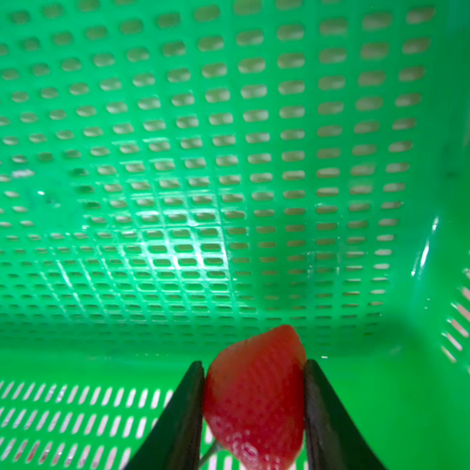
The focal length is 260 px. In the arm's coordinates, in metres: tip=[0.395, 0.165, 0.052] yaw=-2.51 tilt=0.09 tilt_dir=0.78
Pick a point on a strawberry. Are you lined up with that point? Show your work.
Strawberry: pixel (254, 407)
Going straight down, the gripper lands at: (250, 380)
Offset right in the image ~ 0.002 m
Offset up in the image ~ 0.004 m
Image right, in the arm's axes = (cos(yaw), sin(yaw)) = (cos(-2.51), sin(-2.51)) = (-0.807, -0.590)
Image up, in the arm's axes = (-sin(yaw), cos(yaw)) = (0.590, -0.807)
Move = offset right * image right + offset up * image up = 0.002 * (-0.807, -0.590) + 0.004 * (0.590, -0.807) = (0.001, -0.004) m
Goal = tip + move = (0.395, 0.165) + (0.001, -0.004) = (0.396, 0.161) m
Length of the move = sqrt(0.001**2 + (-0.004)**2) = 0.004 m
Lined up (within 0.02 m)? 0.004 < 0.02, so yes
